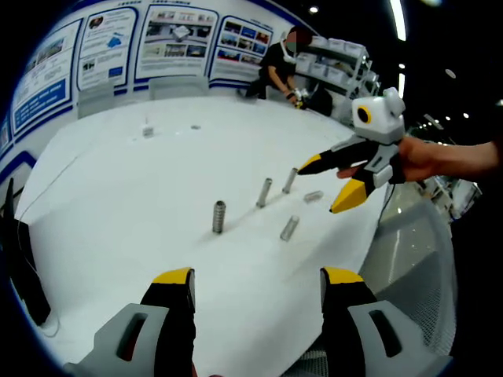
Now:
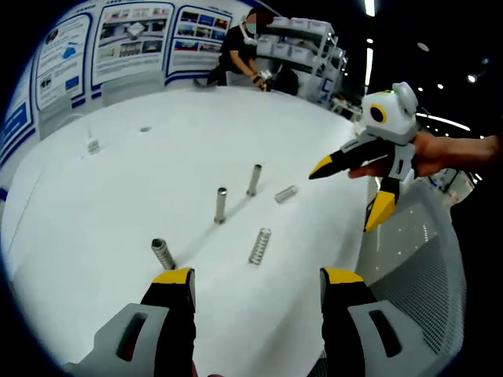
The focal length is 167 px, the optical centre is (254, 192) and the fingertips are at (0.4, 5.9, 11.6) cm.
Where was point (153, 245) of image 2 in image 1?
[217, 203]
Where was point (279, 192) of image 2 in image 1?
[308, 194]
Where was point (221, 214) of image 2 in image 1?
[263, 200]
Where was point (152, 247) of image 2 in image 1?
[215, 205]
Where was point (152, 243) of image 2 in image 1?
[216, 203]
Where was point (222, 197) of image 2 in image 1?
[267, 185]
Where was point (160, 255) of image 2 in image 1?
[218, 214]
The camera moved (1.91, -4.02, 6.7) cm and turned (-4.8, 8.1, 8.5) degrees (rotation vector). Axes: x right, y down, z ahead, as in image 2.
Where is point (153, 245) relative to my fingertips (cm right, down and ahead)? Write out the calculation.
Match in image 1: (217, 203)
Lens distortion: too large to triangulate
Estimated depth ≈ 12.6 cm
Right of the camera ≈ -9.2 cm
Down from the camera ≈ 4.8 cm
Offset = (right, down, depth) − fingertips = (-9.2, 4.8, 12.6) − (0.4, 5.9, 11.6) = (-9.6, -1.1, 1.0) cm
If I closed now, would that point be between the fingertips? no
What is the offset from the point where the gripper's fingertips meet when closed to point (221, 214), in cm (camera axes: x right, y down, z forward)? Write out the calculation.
Match in image 1: (263, 200)
Lens distortion: small
With the camera's turn undone = (263, 200) rotated by (4.8, -8.1, -8.5) degrees = (239, 186)
Disparity in y = 186 − 214 = -28 px
Pixels from centre = 186 − 192 = -6 px
Depth = (focal length × move down − pixels from centre × move ahead) / disparity = (167 × (-4.02) − (-6) × 6.7) / (-28) = (-671.34 − (-40.2)) / (-28) = -631.14 / (-28) = 22.5 cm
Right of the camera ≈ -4.6 cm
Down from the camera ≈ 3.1 cm
Offset = (right, down, depth) − fingertips = (-4.6, 3.1, 22.5) − (0.4, 5.9, 11.6) = (-5.0, -2.8, 10.9) cm
If I closed now, would that point be between the fingertips? no
